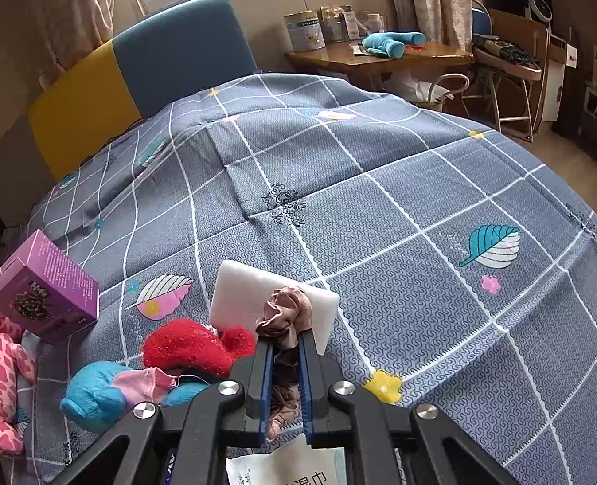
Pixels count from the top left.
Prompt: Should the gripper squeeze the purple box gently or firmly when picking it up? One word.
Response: Gently

Prompt: Is it the bed at x=402, y=201 or the white foam block at x=242, y=294 that's farther from the camera?
Response: Depth comparison of the bed at x=402, y=201 and the white foam block at x=242, y=294: the farther is the bed.

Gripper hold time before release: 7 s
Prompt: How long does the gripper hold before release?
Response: 7 s

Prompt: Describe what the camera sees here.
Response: A gripper is holding a brownish-pink piece of fabric over a bed with a checked, leaf-patterned cover, with plush toys, a box and a white block nearby and a wooden table in the background.

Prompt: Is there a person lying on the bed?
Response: No, nobody there.

